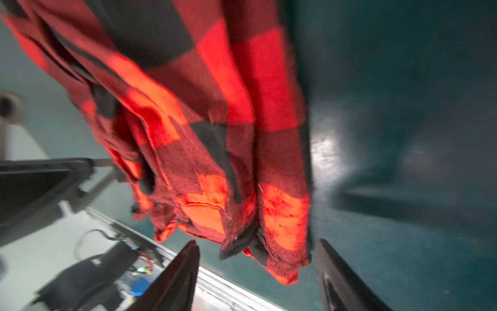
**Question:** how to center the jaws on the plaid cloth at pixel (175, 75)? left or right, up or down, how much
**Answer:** Left by 3.9 centimeters, then up by 8.0 centimeters.

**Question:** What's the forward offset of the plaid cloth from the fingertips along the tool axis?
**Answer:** 3.8 centimeters.

